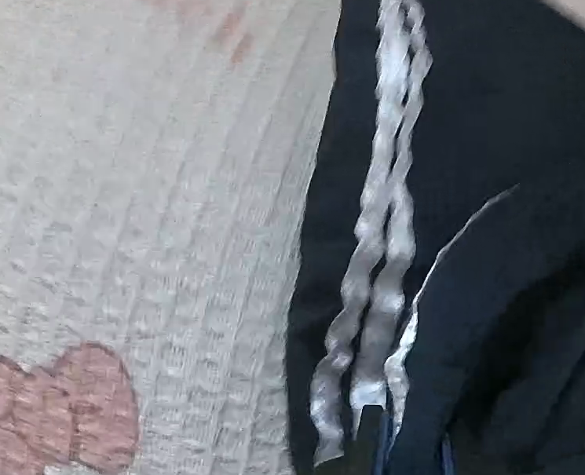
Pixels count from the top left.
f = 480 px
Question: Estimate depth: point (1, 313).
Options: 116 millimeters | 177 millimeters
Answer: 116 millimeters

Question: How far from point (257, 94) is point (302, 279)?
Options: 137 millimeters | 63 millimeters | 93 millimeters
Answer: 63 millimeters

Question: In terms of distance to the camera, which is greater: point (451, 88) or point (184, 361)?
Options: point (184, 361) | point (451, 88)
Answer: point (451, 88)

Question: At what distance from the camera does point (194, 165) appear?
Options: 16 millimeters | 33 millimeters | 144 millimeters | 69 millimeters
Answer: 144 millimeters

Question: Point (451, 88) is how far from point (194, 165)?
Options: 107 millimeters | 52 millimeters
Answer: 107 millimeters

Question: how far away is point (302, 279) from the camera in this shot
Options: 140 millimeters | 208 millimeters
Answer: 140 millimeters

